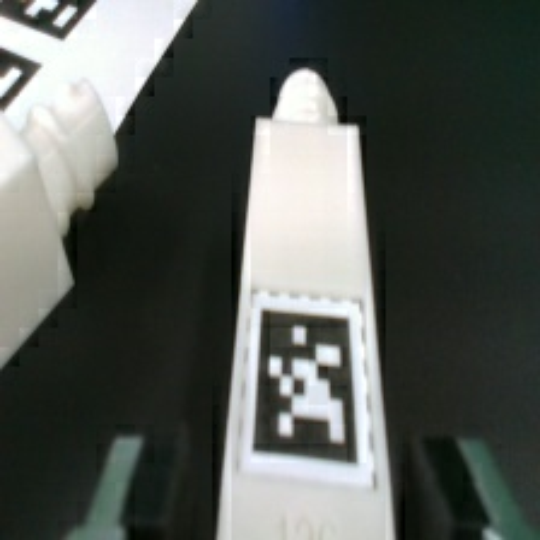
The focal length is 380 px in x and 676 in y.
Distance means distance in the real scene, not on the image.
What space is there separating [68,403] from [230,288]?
5.1cm

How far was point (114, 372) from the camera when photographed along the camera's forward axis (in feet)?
0.37

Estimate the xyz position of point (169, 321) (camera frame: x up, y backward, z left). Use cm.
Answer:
(-1.0, -12.2, 3.3)

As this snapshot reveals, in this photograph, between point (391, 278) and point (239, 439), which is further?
point (391, 278)

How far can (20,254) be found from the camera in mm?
109

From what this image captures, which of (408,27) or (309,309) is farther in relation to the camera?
(408,27)

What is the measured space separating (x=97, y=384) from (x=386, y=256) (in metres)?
0.10

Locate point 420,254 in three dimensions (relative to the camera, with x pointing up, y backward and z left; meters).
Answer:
(0.002, -0.135, -0.052)

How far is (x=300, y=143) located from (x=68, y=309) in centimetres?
8.0

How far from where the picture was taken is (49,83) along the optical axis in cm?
17.4

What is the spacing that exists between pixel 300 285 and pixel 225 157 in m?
0.08

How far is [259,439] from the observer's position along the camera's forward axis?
73mm

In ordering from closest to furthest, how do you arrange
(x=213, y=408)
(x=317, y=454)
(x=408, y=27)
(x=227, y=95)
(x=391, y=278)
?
(x=317, y=454)
(x=213, y=408)
(x=391, y=278)
(x=227, y=95)
(x=408, y=27)

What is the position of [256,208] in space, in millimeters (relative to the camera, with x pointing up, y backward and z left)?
(8, -100, 5)

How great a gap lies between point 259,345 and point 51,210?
7.3 cm

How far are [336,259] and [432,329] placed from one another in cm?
4.8

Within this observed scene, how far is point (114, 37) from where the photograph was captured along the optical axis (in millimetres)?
191

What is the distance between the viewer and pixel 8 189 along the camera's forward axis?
102mm

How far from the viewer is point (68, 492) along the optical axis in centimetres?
9.9

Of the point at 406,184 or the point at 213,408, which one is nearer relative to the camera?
the point at 213,408

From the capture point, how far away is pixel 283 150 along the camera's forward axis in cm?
10.9

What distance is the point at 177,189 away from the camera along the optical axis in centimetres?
14.7

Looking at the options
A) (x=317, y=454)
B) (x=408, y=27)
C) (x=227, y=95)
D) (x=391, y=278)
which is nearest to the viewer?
(x=317, y=454)
